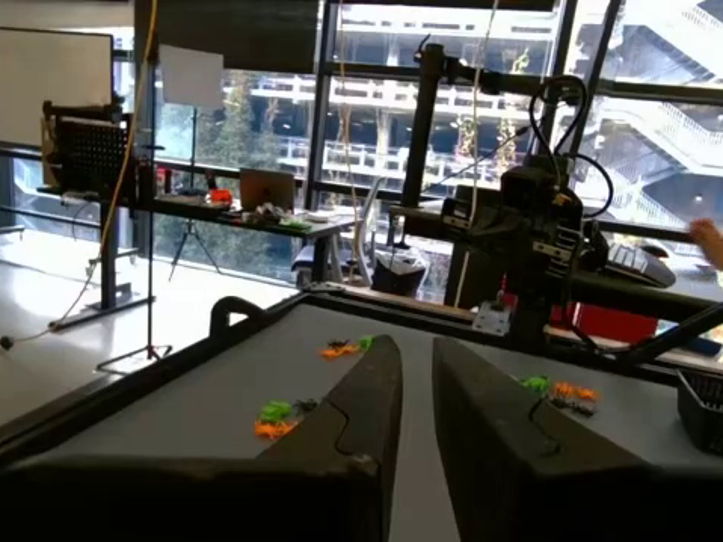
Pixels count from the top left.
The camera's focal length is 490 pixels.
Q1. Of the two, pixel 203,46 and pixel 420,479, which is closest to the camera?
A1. pixel 420,479

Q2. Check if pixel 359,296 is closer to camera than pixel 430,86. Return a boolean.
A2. true

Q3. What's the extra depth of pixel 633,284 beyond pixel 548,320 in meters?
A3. 0.299 m

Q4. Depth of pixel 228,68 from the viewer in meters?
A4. 3.247 m

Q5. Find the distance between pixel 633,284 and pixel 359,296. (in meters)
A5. 0.604 m

